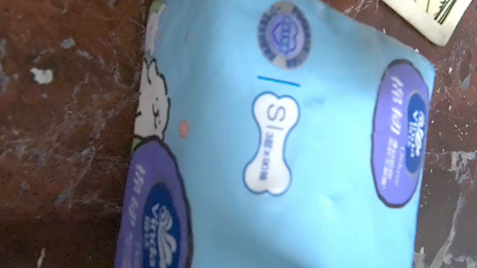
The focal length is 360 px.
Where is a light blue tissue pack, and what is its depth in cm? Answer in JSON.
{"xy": [283, 121], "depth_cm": 9.1}
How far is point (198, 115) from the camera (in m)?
0.09
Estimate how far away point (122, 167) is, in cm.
12.9
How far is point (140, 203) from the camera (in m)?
0.11
